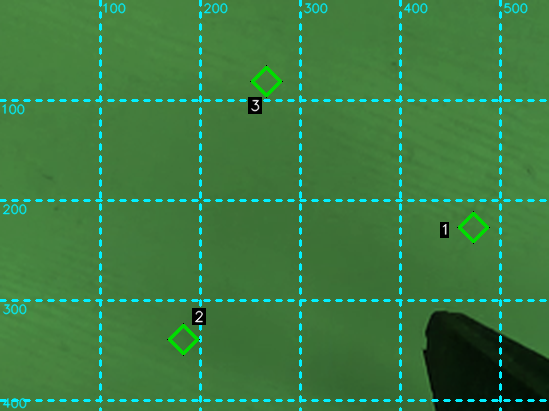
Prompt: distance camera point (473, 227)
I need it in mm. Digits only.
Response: 275

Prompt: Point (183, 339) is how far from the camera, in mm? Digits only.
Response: 285

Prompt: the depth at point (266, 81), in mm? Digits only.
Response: 288

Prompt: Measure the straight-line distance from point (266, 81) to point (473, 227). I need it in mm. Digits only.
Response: 90

